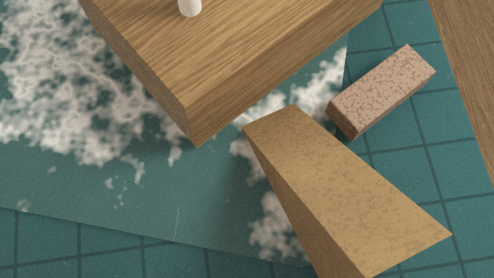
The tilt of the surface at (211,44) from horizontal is 0 deg.
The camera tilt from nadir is 21 deg.
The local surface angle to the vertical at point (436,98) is 90 deg.
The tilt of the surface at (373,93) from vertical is 90 deg.
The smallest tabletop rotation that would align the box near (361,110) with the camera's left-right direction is 38 deg.
